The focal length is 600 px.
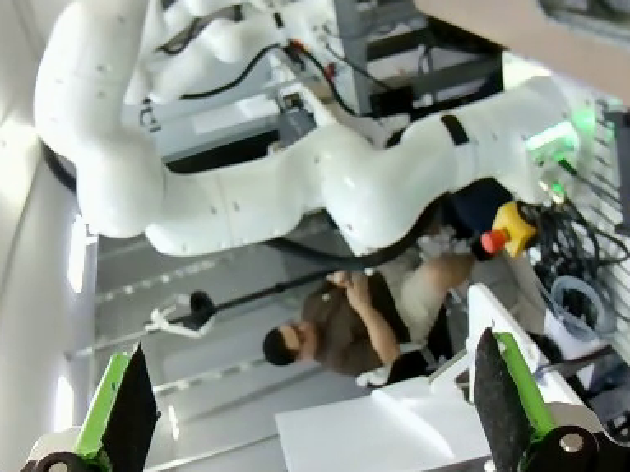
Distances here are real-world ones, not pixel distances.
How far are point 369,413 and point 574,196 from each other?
23.23 inches

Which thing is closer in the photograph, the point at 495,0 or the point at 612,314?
the point at 495,0

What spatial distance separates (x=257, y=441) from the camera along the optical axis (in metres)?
3.37

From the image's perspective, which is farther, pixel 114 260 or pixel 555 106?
pixel 114 260

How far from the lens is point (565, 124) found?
840 millimetres

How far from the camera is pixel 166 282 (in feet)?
14.23

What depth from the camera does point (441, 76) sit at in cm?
212.8

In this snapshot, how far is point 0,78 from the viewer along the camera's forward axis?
147.56 inches

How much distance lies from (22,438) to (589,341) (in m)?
2.61

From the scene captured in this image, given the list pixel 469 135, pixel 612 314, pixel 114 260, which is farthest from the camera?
pixel 114 260

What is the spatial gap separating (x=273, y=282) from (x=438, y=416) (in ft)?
10.67

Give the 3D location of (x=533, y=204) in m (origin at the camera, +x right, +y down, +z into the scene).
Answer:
(0.393, -0.052, 1.031)

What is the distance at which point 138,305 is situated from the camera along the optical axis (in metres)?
4.20

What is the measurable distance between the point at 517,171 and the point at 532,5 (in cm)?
32.0

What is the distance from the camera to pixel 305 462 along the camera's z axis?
963 millimetres

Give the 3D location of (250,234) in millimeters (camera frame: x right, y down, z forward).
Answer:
(-83, -2, 780)

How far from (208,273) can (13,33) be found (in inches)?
99.97

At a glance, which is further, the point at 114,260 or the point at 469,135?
the point at 114,260

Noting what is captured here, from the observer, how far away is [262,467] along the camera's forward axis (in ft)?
10.62

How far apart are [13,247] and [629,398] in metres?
3.21

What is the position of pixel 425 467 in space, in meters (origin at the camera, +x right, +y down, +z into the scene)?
(0.169, 0.351, 0.854)

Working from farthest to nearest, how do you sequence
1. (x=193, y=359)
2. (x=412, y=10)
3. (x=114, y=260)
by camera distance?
(x=114, y=260), (x=193, y=359), (x=412, y=10)

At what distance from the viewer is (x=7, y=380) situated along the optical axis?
2649 mm
